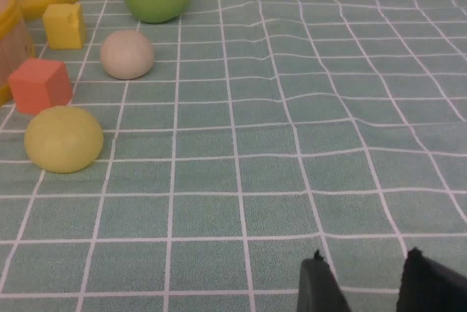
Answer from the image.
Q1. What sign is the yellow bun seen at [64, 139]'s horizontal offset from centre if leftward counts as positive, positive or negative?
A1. Positive.

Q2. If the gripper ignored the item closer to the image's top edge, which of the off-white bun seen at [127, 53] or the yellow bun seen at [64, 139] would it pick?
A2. The yellow bun.

